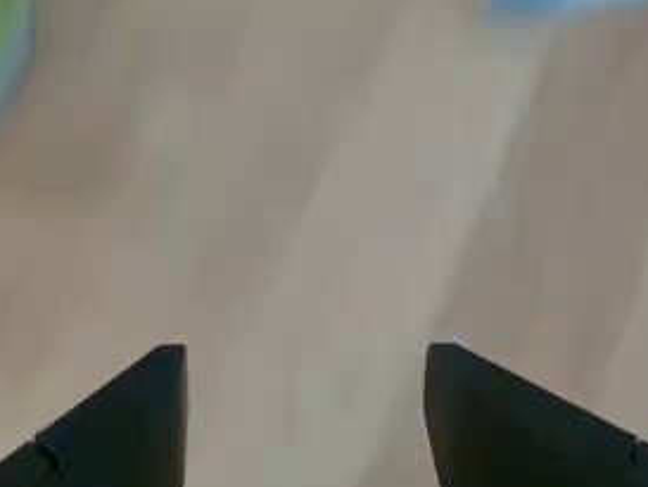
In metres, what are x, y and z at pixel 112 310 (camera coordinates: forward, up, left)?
(0.222, -0.020, 0.063)

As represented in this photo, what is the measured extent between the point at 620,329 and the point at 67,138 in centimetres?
17.7

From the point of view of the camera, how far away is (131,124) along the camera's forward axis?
24.6cm

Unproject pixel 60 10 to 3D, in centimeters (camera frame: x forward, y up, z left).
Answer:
(26.2, 8.3, 9.4)

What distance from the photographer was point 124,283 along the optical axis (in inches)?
8.84

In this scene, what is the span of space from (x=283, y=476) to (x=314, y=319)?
0.045m

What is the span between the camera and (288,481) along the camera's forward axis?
8.11 inches

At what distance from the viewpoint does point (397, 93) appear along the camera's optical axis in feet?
0.833

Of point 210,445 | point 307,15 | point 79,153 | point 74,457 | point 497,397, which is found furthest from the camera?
point 307,15

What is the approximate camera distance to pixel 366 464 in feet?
0.685

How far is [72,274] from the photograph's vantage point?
225mm

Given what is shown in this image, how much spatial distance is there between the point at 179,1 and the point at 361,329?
133mm

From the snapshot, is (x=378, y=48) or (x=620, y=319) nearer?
(x=620, y=319)

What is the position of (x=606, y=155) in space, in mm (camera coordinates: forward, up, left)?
(248, 27, -86)

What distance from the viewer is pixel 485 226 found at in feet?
0.778

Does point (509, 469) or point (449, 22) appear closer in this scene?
point (509, 469)

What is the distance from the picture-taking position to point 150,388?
87mm

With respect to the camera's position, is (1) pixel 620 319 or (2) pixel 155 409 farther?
(1) pixel 620 319

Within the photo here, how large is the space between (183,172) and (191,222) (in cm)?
1.8

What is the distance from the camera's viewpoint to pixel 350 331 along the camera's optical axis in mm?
223

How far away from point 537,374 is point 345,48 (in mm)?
120

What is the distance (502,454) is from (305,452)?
0.430 ft

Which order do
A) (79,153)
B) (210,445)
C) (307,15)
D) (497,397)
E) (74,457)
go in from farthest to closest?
(307,15) > (79,153) > (210,445) > (497,397) > (74,457)
